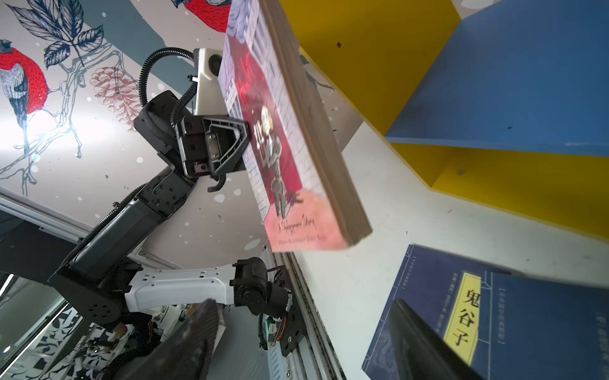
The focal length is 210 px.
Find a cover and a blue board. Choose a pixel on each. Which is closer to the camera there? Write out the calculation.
Cover: at (301, 224), depth ≈ 16.8 cm
Blue board: at (512, 90), depth ≈ 19.5 cm
Comparison: 16.8 < 19.5
Answer: cover
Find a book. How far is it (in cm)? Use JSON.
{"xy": [309, 205], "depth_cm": 15.2}
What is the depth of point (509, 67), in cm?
21.0
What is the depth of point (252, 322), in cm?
60.1
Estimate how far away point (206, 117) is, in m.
0.247
